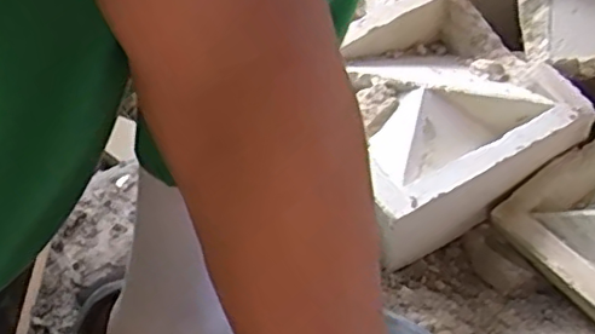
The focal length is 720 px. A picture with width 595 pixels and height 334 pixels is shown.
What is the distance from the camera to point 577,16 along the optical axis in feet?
2.032

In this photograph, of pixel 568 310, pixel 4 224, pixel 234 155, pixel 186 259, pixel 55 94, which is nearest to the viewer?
pixel 234 155

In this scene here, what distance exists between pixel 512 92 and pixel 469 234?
5.01 inches

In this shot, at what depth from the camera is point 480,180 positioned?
640 mm

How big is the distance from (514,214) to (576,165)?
7.1 centimetres

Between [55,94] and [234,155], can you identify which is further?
[55,94]

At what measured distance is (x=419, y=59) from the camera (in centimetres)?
69.1

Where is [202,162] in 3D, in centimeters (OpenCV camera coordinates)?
(-3.2, -0.1, 23.9)

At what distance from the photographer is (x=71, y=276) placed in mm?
556

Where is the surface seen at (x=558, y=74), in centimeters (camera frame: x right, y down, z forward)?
(21.7, -7.7, 61.9)

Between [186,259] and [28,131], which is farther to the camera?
[186,259]

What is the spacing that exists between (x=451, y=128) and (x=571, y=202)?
119mm

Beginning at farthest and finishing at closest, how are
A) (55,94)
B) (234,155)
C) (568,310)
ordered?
(568,310) > (55,94) > (234,155)

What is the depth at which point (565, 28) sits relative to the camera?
630 millimetres

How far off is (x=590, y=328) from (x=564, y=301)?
28mm

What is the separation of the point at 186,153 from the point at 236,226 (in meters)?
0.032

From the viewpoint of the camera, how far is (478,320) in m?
0.599

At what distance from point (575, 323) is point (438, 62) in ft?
0.849

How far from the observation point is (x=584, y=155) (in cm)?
62.3

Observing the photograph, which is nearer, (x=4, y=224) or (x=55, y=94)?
(x=55, y=94)

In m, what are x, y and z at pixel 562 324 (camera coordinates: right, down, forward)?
(0.214, 0.129, 0.591)

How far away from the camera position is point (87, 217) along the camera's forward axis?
0.589 metres

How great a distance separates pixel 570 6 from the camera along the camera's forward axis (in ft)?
2.036
